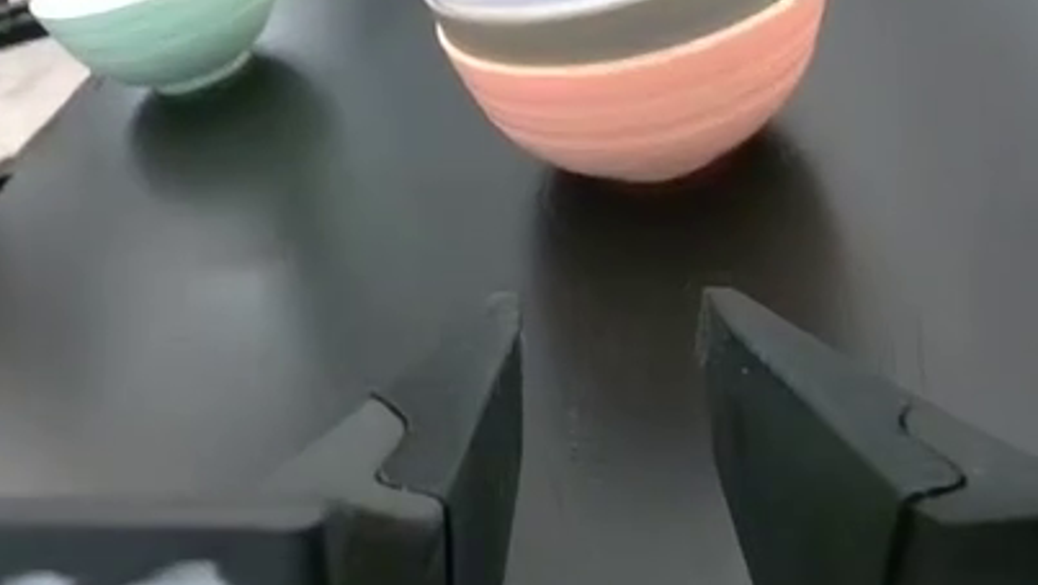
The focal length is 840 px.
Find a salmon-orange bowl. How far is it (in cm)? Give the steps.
Pixel: (637, 117)
Edges: (494, 120), (814, 41)
Size in the image = √((814 - 494)² + (120 - 41)²) = 330 px
Actual size ≈ 11.3 cm
Distance from the camera = focal length × actual size / size in the image = 840 × 11.3 / 330 = 28.8 cm
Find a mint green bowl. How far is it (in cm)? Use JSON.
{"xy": [150, 11], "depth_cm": 46.9}
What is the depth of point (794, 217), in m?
0.296
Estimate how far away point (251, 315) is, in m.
0.335
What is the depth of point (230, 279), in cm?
36.1
